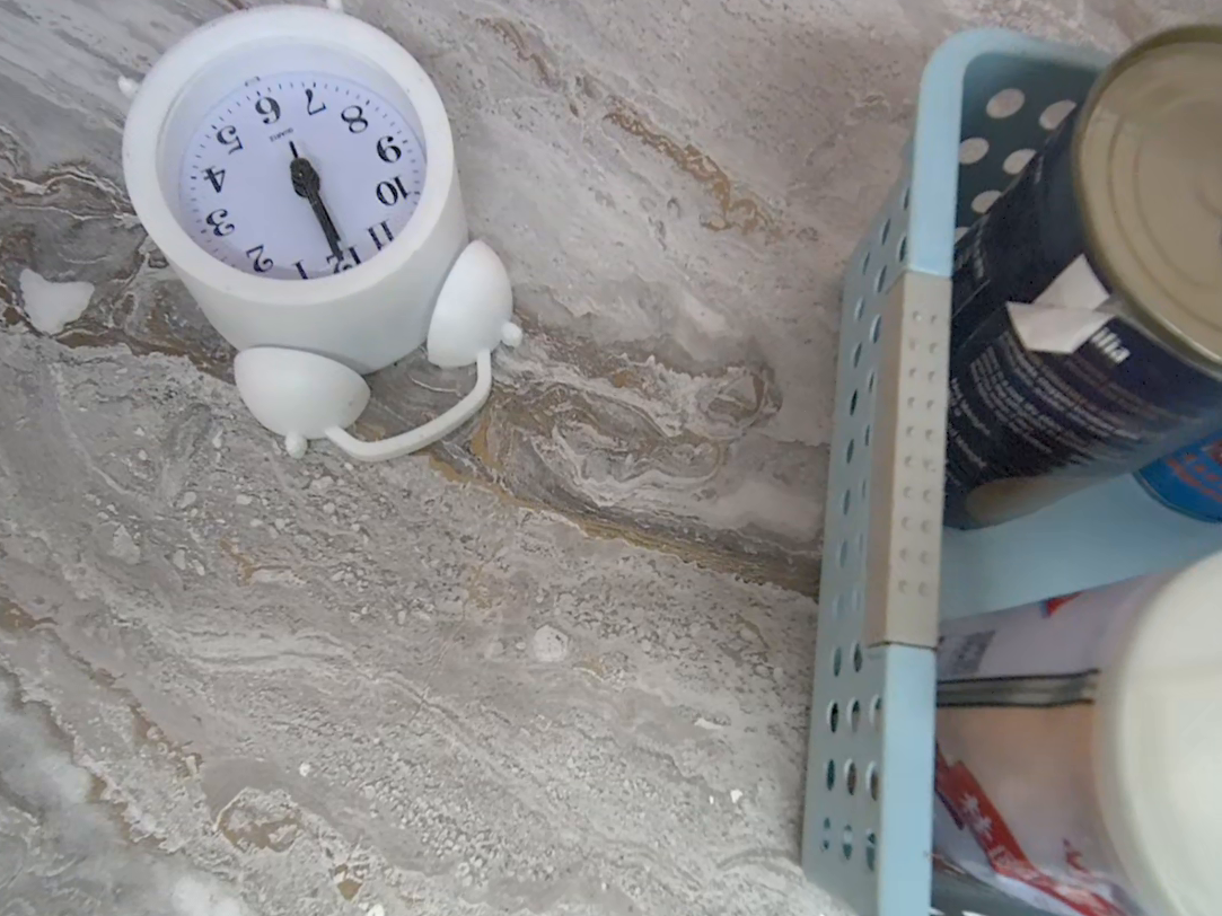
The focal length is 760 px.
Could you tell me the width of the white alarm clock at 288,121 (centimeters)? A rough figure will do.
8
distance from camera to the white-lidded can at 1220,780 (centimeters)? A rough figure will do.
11
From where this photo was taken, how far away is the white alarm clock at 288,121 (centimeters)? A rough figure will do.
22
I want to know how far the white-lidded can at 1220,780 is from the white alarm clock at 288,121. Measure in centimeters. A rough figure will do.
26
